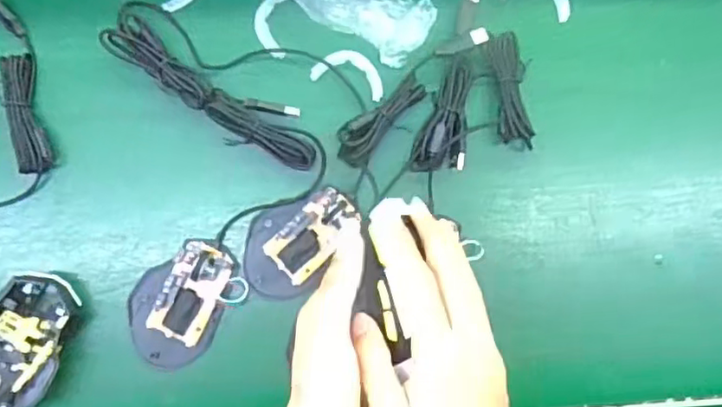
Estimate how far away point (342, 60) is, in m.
0.539
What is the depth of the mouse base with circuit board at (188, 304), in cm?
51.6
